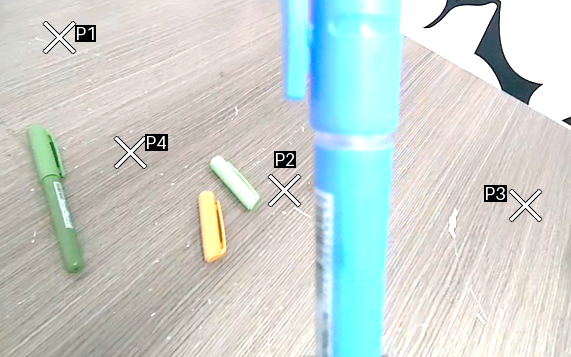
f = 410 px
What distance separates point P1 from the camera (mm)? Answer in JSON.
{"answer_mm": 475}

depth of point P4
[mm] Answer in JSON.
{"answer_mm": 387}

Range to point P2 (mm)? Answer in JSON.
{"answer_mm": 385}

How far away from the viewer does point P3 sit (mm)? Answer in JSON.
{"answer_mm": 418}

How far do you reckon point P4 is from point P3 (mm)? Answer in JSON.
{"answer_mm": 401}

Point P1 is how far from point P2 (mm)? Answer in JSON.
{"answer_mm": 303}

